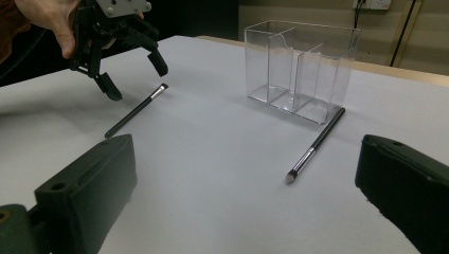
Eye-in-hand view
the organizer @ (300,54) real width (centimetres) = 12.9
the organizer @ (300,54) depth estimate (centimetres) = 25.3
